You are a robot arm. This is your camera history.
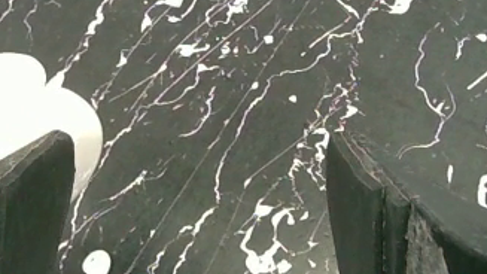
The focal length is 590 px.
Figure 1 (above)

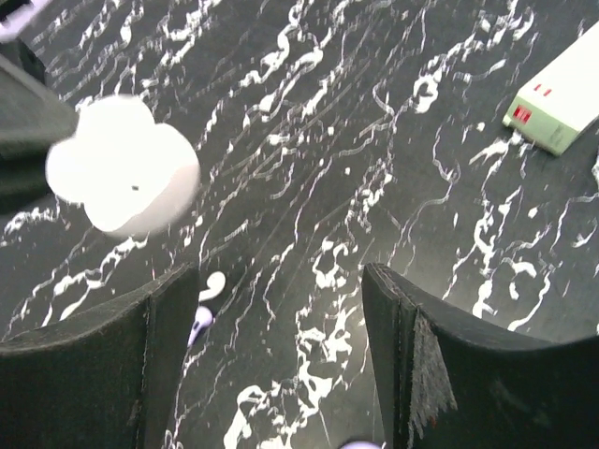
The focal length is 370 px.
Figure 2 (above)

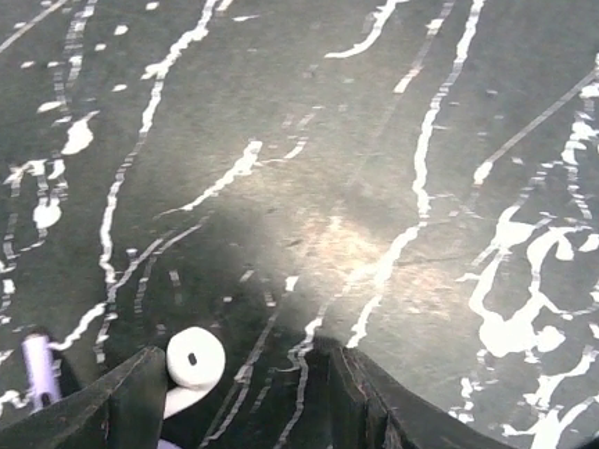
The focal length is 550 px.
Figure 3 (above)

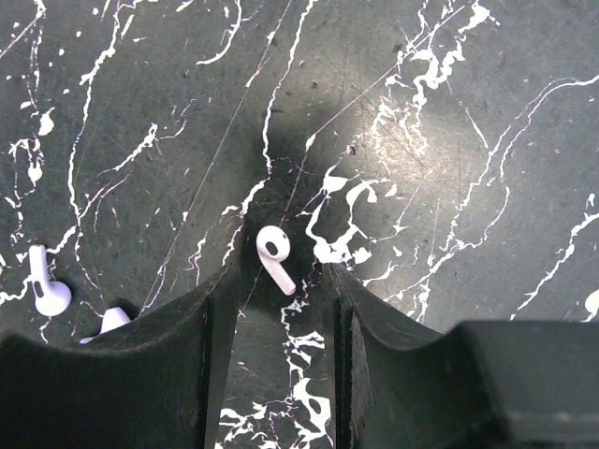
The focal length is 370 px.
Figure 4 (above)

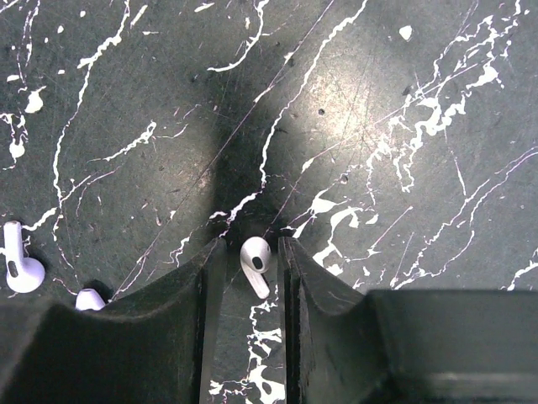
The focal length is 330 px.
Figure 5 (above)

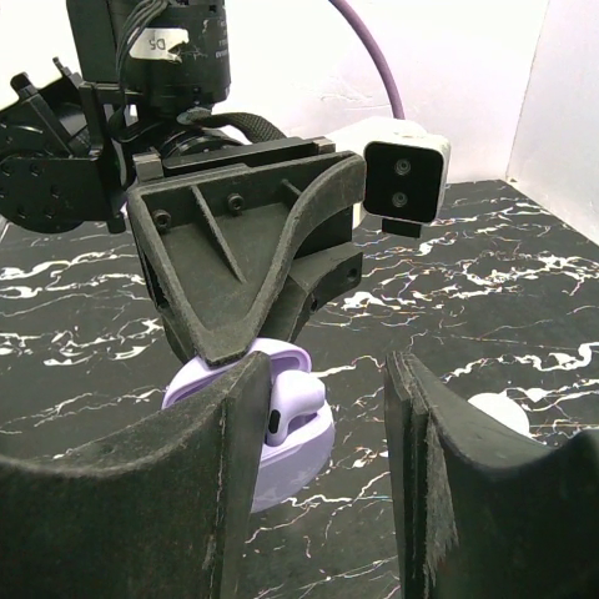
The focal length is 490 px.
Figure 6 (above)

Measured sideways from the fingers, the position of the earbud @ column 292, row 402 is 1.1 cm to the left.
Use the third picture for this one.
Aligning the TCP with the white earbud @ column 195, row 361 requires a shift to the left.
